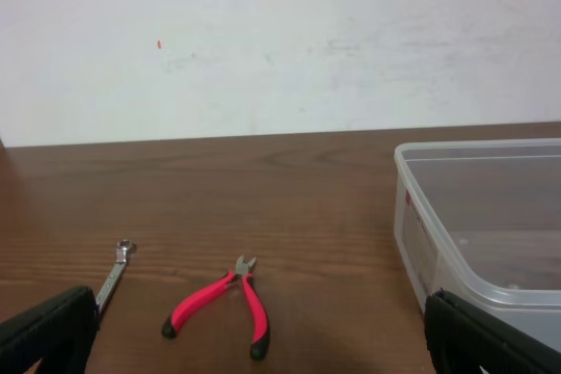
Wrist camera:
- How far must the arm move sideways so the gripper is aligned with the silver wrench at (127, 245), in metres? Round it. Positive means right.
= -0.15
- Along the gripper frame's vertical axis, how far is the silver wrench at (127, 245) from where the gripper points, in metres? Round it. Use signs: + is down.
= 0.15
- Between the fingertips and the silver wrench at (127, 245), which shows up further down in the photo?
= the fingertips
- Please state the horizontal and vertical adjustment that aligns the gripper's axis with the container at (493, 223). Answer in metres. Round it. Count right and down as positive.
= (0.24, 0.12)
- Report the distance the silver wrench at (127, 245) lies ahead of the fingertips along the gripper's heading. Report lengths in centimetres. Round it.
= 23
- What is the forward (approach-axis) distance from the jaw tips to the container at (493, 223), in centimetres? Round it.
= 23
